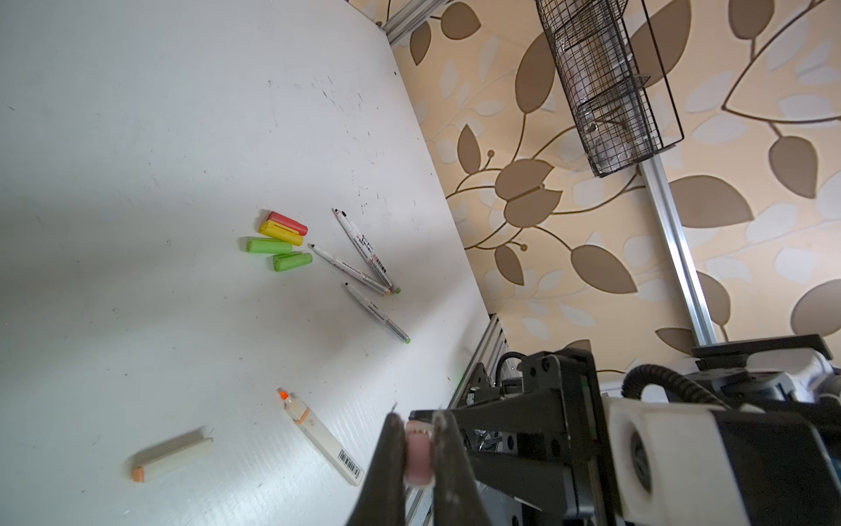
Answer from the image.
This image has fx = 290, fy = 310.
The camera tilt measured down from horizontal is 29 deg.
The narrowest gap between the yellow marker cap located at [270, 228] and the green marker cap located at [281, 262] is 0.9 cm.
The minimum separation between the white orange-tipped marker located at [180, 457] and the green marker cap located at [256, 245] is 13.7 cm.
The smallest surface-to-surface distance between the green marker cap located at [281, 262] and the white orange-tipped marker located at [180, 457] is 13.4 cm.
